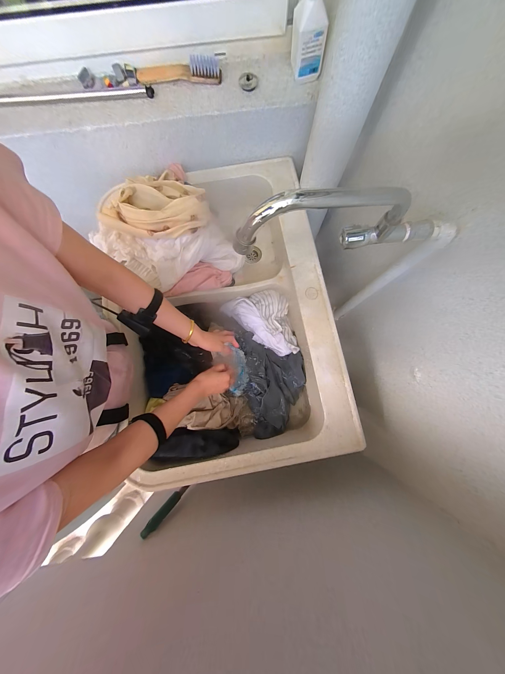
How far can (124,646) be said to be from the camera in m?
0.273

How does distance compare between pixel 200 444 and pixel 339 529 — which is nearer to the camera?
pixel 339 529

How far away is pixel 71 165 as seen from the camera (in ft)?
2.043

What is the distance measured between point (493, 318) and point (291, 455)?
0.448 metres

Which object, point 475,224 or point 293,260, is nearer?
point 475,224

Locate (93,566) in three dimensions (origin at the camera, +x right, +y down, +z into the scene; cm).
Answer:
(-28.6, 41.2, 40.4)

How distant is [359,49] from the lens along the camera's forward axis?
354 millimetres

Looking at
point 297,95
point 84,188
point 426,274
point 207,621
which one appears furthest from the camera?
point 84,188

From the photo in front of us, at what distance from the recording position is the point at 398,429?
550 mm

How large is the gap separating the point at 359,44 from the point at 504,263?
1.307 feet

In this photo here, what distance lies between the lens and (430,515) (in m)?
0.440

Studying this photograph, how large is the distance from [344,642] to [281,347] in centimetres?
52.3

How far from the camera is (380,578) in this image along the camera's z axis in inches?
13.28

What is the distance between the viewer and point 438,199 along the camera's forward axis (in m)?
0.366

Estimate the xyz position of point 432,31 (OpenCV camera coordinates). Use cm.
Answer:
(27.9, -47.3, 34.9)

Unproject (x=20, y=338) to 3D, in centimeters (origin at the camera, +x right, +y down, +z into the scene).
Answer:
(-23.0, 0.1, 22.2)

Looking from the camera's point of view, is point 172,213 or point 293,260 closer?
point 172,213

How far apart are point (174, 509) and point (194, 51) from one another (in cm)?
110.6

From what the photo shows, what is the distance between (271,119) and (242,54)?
0.155 m

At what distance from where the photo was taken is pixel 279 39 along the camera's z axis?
0.530 m

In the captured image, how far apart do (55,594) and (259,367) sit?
1.839ft

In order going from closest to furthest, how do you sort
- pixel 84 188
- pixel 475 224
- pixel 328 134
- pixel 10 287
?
pixel 10 287 < pixel 475 224 < pixel 328 134 < pixel 84 188

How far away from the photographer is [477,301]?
32.8 centimetres
